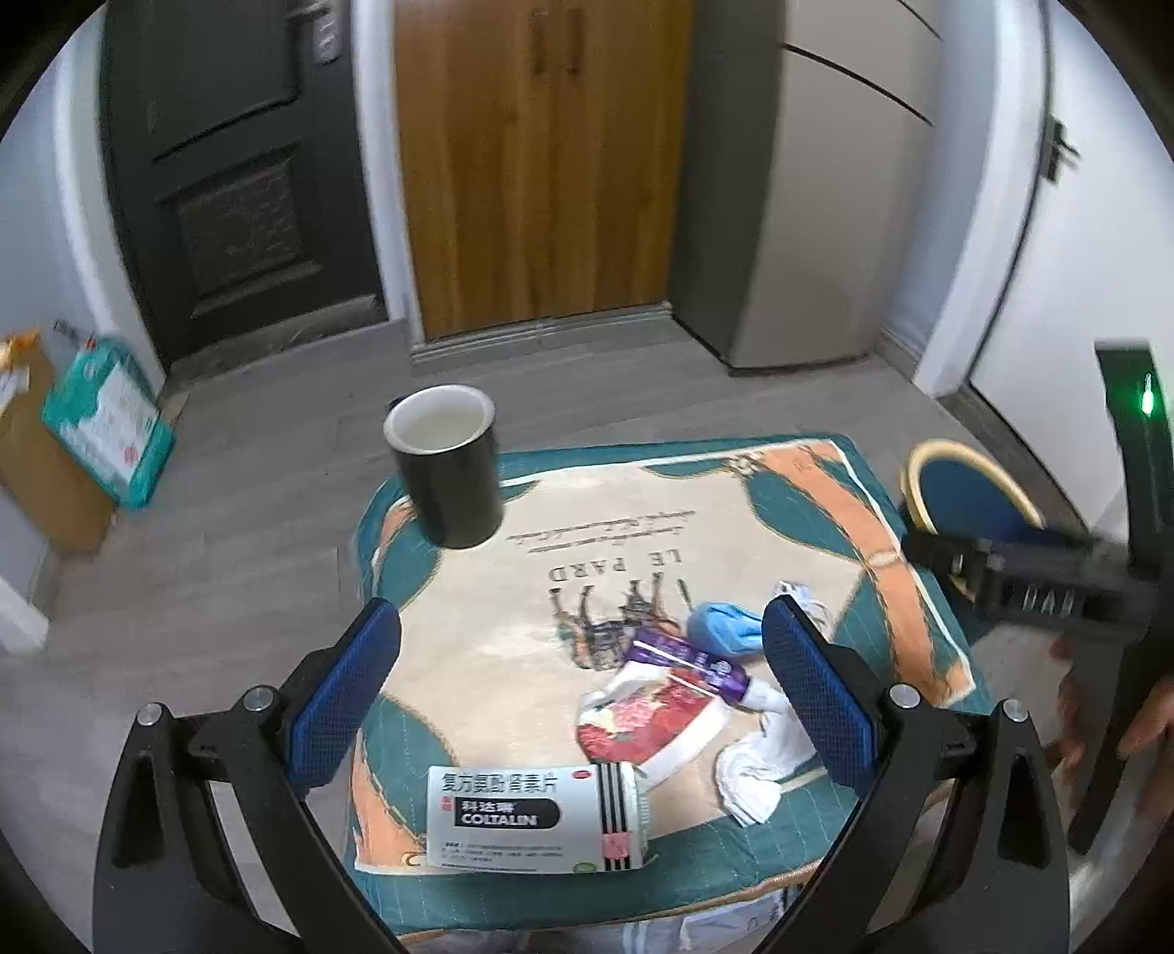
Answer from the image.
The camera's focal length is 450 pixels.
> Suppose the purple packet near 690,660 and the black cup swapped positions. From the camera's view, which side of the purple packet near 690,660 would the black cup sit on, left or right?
right
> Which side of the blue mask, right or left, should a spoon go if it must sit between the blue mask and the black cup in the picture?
left
